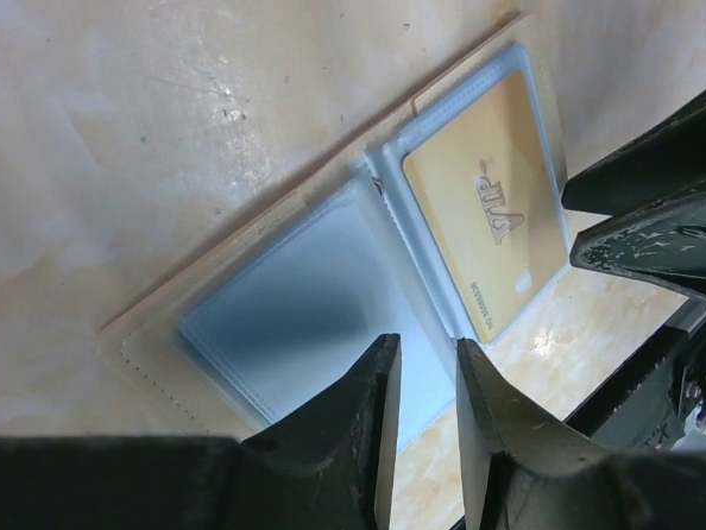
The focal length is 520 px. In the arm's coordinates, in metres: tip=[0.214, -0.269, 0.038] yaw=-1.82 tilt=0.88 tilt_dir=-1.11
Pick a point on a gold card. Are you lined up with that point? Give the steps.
Gold card: pixel (477, 175)
Going straight down, the gripper lands at: (378, 329)
Offset right in the picture ≈ 0.039 m
Offset up in the picture ≈ 0.046 m
Picture right, in the arm's axes = (cos(yaw), sin(yaw)) = (cos(-1.82), sin(-1.82)) = (-0.247, -0.969)
Picture up, in the arm's axes = (-sin(yaw), cos(yaw)) = (0.969, -0.247)
Move = offset right × picture right + offset up × picture up = 0.039 × (-0.247, -0.969) + 0.046 × (0.969, -0.247) = (0.035, -0.049) m
Goal = tip + move = (0.214, -0.269) + (0.035, -0.049) = (0.249, -0.318) m
Length of the move = √(0.035² + (-0.049)²) = 0.060 m
Lined up (within 0.02 m)? 0.060 ≥ 0.02, so no
